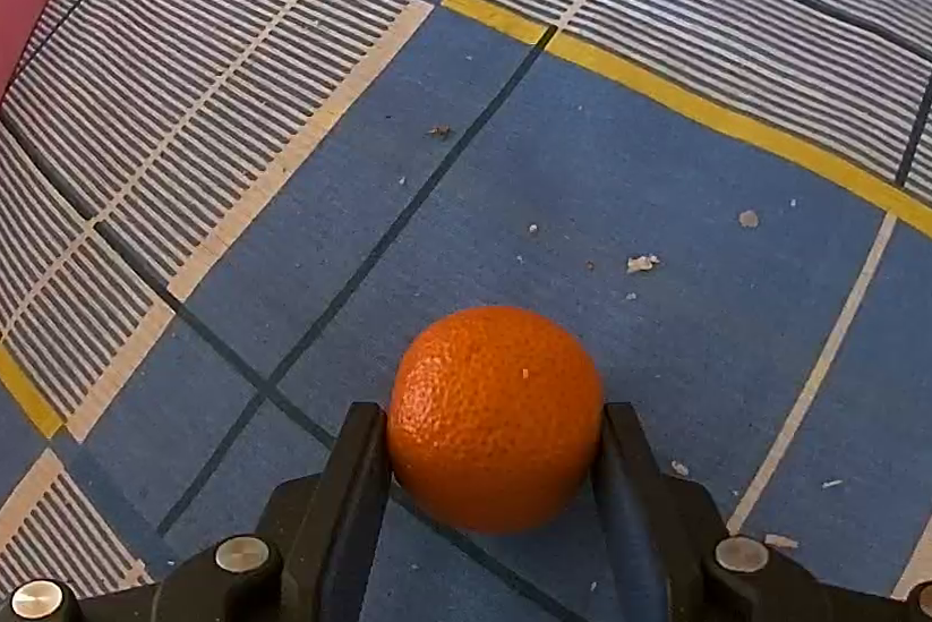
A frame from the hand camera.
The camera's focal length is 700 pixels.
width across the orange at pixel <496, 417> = 1.4 inches.
